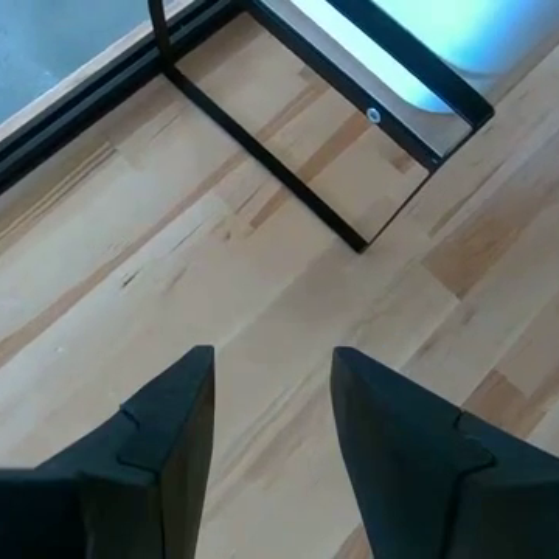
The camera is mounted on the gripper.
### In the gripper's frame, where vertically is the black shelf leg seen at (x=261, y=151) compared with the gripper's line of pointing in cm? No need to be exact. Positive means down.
-2

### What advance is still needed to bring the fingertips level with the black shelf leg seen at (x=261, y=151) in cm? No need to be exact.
28

